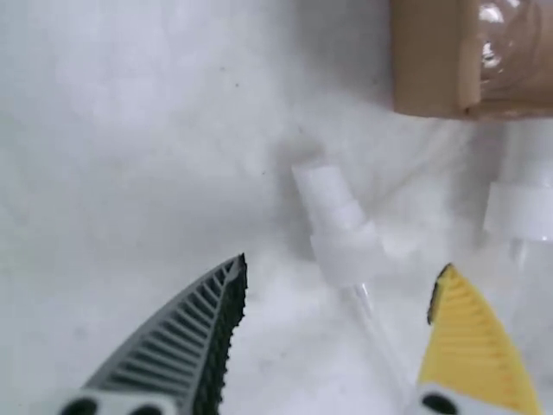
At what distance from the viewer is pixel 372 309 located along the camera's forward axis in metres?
0.153

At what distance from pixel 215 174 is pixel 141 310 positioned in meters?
0.061

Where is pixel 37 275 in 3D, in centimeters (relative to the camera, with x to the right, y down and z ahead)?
(-9.1, 2.5, 14.9)

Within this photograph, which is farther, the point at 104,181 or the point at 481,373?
the point at 104,181

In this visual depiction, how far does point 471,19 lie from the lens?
0.079 meters

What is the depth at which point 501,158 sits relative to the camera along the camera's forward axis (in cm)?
14.1

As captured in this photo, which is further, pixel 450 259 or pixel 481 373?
pixel 450 259

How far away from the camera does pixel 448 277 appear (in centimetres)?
11.4

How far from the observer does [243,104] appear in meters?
0.137

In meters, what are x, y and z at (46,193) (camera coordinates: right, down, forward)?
(-0.084, -0.006, 0.143)

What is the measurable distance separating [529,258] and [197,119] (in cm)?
13.4

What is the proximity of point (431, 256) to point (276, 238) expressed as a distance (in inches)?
2.33

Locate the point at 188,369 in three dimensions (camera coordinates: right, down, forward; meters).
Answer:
(-0.019, 0.035, 0.084)

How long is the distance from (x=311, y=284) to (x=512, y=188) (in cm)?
8.1

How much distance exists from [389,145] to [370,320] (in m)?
0.068

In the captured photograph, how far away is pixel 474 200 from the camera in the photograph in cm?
14.4

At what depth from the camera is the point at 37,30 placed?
0.132m

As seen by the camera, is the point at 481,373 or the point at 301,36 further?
the point at 301,36

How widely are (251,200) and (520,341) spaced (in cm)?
12.1

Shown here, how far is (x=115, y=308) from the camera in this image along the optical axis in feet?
0.497

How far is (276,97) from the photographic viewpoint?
137mm
